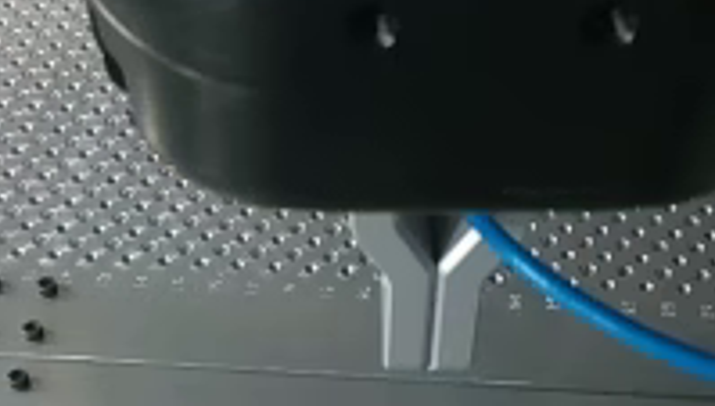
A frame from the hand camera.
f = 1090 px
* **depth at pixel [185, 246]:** 60 cm
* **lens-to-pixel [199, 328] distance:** 56 cm
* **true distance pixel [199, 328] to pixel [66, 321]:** 7 cm
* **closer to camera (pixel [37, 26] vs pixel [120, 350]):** pixel [120, 350]
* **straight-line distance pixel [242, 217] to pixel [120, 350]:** 11 cm
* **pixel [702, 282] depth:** 59 cm
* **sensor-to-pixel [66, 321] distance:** 56 cm
